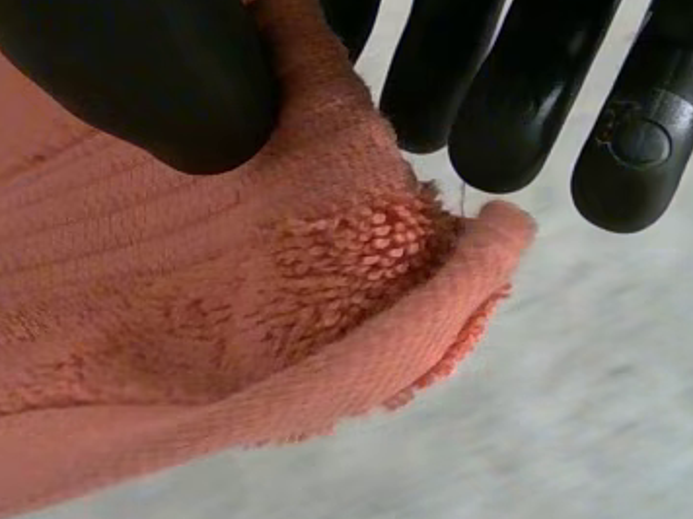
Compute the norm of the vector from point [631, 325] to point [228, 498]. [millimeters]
375
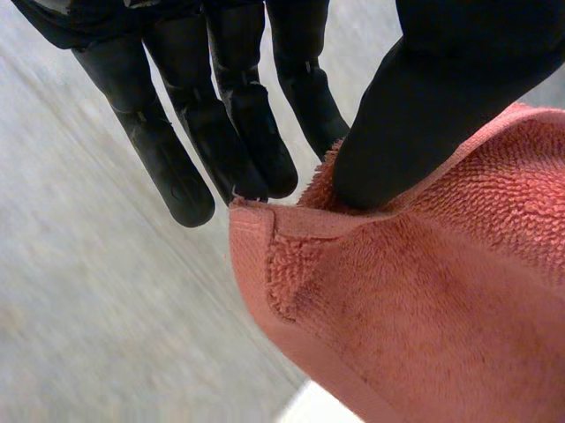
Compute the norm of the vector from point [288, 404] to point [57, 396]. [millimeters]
354
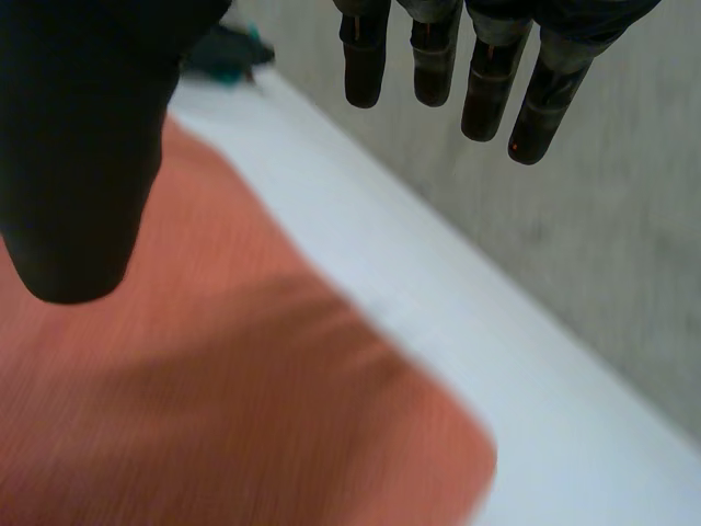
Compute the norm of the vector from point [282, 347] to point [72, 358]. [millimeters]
100
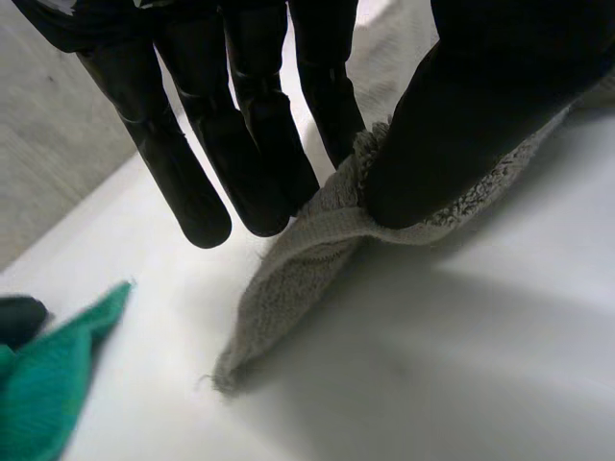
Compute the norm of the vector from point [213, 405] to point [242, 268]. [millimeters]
79
